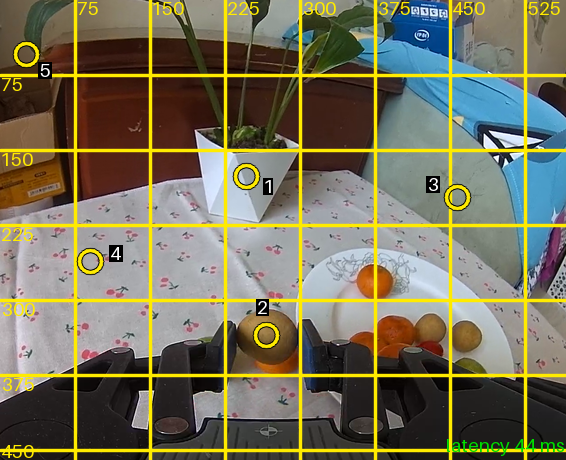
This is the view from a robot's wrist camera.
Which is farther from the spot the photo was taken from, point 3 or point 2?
point 3
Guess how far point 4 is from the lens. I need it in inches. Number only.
10
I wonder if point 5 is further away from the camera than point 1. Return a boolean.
True
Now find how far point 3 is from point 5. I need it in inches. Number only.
32
